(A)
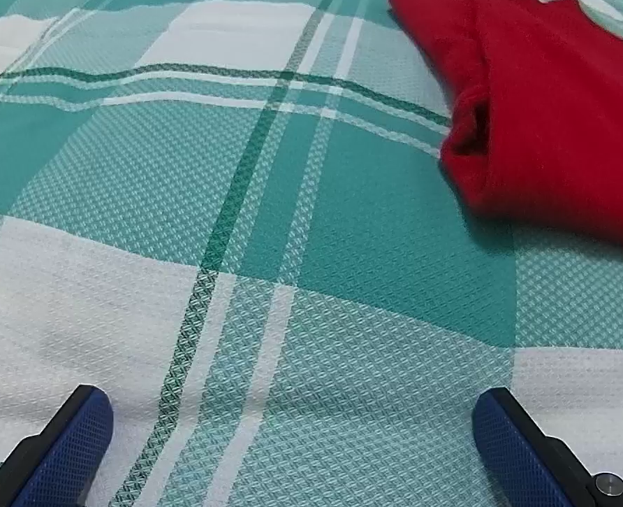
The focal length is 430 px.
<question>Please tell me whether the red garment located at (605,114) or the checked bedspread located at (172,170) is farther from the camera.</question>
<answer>Of the red garment located at (605,114) and the checked bedspread located at (172,170), the one farther from the camera is the red garment.</answer>
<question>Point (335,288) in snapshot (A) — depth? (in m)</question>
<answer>The camera sees point (335,288) in snapshot (A) at a depth of 0.103 metres.</answer>
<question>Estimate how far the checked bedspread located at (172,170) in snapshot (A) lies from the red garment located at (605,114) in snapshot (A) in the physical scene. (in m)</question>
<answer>The segment joining the red garment located at (605,114) in snapshot (A) and the checked bedspread located at (172,170) in snapshot (A) has a length of 0.183 metres.</answer>
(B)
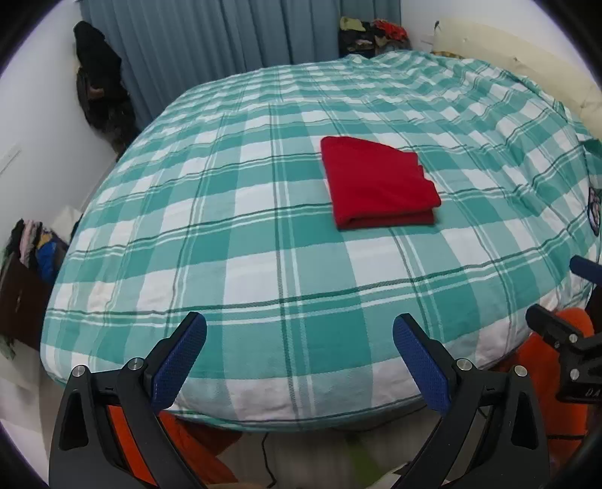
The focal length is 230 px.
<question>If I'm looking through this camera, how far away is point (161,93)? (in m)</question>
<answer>Point (161,93) appears at a camera distance of 1.693 metres.</answer>
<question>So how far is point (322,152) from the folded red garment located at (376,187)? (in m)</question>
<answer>The vector from point (322,152) to the folded red garment located at (376,187) has a length of 0.156 metres.</answer>
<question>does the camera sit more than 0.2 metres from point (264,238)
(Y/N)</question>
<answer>Y</answer>
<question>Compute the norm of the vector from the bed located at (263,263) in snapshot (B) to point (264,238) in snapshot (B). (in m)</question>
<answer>The bed located at (263,263) in snapshot (B) and point (264,238) in snapshot (B) are 0.047 metres apart.</answer>
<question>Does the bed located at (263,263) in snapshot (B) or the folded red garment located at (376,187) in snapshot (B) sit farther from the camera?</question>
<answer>Looking at the bed located at (263,263) in snapshot (B) and the folded red garment located at (376,187) in snapshot (B), the one further back is the folded red garment.</answer>
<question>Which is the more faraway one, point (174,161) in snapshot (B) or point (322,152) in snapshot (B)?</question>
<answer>Ranking point (174,161) in snapshot (B) and point (322,152) in snapshot (B) by depth, the farther comes out as point (174,161) in snapshot (B).</answer>
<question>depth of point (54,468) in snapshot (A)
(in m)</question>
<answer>The depth of point (54,468) in snapshot (A) is 0.062 metres.</answer>
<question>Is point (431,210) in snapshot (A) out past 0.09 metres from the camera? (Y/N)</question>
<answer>Y</answer>
